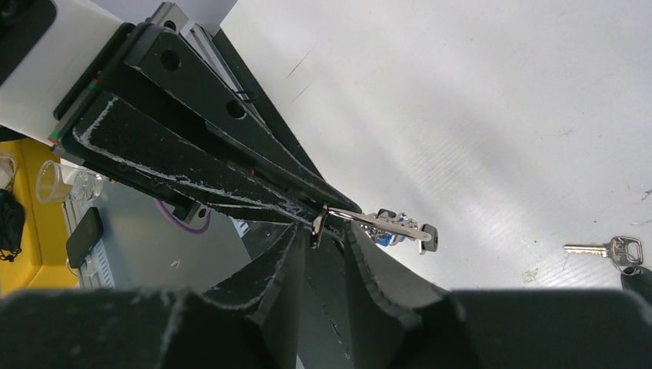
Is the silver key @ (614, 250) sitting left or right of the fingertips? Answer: For the silver key @ (614, 250), it's right.
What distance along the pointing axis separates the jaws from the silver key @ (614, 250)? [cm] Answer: 5.5 centimetres in the pointing direction.
